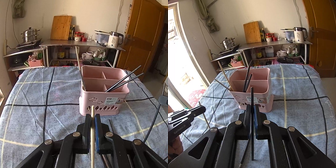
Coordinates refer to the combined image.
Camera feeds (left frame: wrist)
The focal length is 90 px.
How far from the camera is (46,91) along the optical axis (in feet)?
1.226

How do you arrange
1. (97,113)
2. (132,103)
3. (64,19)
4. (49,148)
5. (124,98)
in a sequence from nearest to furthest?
(49,148)
(124,98)
(97,113)
(132,103)
(64,19)

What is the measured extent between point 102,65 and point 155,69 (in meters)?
2.554

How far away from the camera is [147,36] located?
1.151 meters

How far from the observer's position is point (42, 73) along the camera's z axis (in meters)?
0.491

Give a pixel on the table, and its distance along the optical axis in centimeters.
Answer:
(35, 108), 30.1 centimeters

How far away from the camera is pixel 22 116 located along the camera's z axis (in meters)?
0.258

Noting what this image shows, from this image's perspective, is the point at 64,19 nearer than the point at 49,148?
No

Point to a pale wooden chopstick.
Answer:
(93,137)

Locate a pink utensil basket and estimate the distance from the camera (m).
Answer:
(104, 96), 0.251 m

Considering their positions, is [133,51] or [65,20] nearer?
[65,20]

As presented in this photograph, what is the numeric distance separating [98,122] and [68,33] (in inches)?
59.98

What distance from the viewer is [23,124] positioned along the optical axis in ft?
0.777

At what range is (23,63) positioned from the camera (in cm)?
115.7

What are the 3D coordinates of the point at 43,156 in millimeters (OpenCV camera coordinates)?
(-32, 52, 46)

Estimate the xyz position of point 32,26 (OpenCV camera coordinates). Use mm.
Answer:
(-923, -1019, 1160)

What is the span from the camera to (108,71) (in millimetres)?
308

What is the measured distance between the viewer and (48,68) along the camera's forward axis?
0.532 meters

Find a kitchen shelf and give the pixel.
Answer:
(79, 42)

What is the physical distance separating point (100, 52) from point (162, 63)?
300.6 centimetres

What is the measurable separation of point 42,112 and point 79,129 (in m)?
0.248
